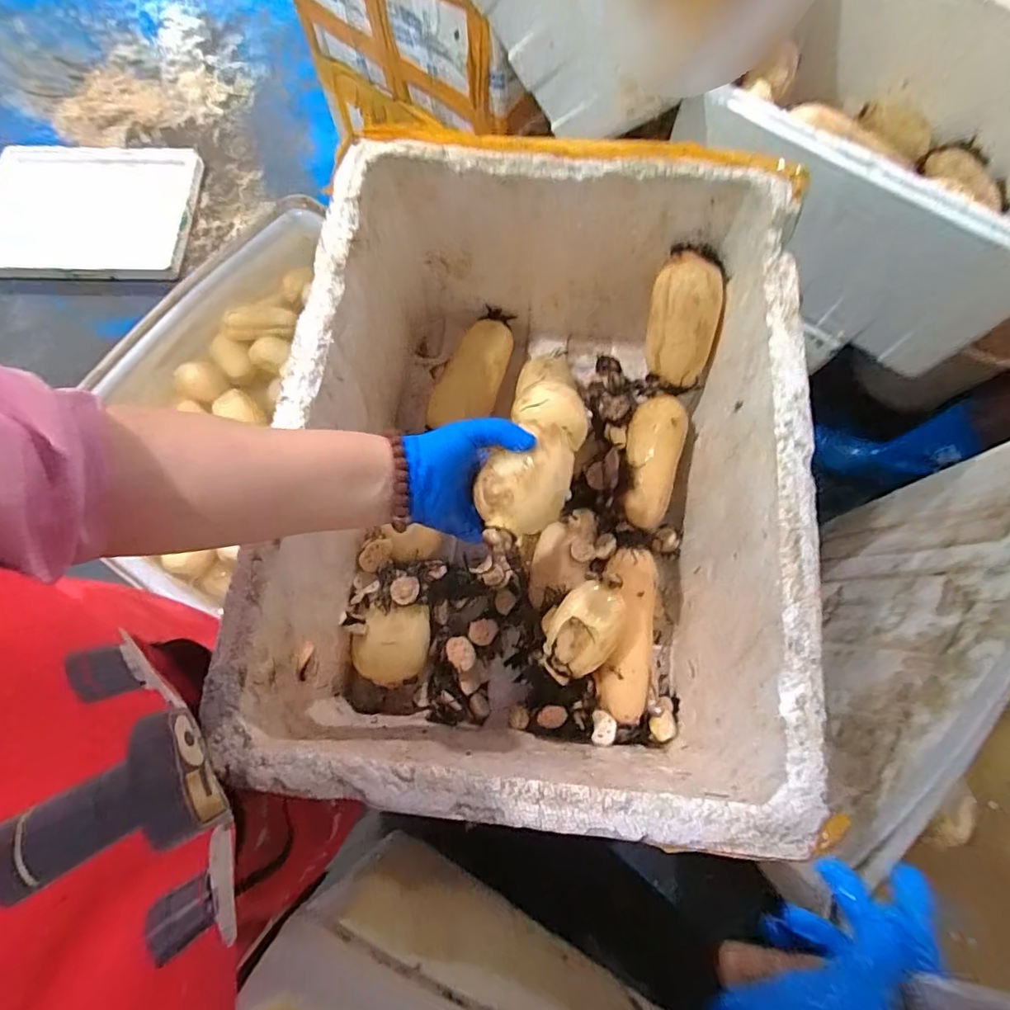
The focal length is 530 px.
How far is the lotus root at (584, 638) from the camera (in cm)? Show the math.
Opposite edges: (584, 582), (584, 677)
Physical span ≈ 10.0 cm
Span in the image = 677 - 582 = 95 px
Distance from the camera = focal length * physical span / span in the image = 530 * 10.0 / 95 = 55.8 cm
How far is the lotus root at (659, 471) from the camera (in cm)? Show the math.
Opposite edges: (668, 394), (635, 527)
Physical span ≈ 16.2 cm
Span in the image = sqrt((668 - 635)^2 + (527 - 394)^2) = 137 px
Distance from the camera = focal length * physical span / span in the image = 530 * 16.2 / 137 = 62.7 cm
